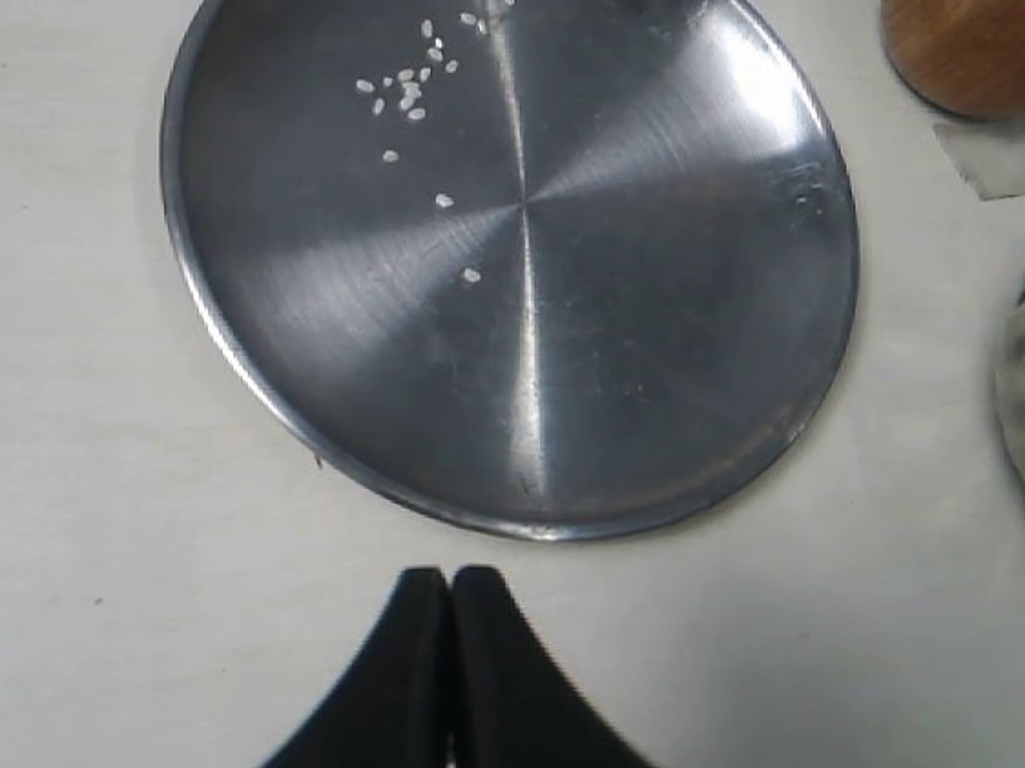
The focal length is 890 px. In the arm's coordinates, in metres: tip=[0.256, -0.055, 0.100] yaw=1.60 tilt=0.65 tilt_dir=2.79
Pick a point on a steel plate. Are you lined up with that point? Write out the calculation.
Steel plate: pixel (633, 155)
Where the gripper would land if lowered vertically: (328, 628)
Gap right in the picture ≈ 0.089 m
Gap up in the picture ≈ 0.138 m
Picture right, in the arm's axes = (cos(yaw), sin(yaw)) = (cos(1.60), sin(1.60)) = (-0.029, 1.000)
Picture up, in the arm's axes = (-sin(yaw), cos(yaw)) = (-1.000, -0.029)
Move = gap right * picture right + gap up * picture up = 0.089 * (-0.029, 1.000) + 0.138 * (-1.000, -0.029) = (-0.141, 0.085) m
Goal = tip + move = (0.256, -0.055) + (-0.141, 0.085) = (0.115, 0.030) m
Length of the move = sqrt((-0.141)^2 + 0.085^2) = 0.165 m
Lined up (within 0.02 m)? 0.165 >= 0.02, so no
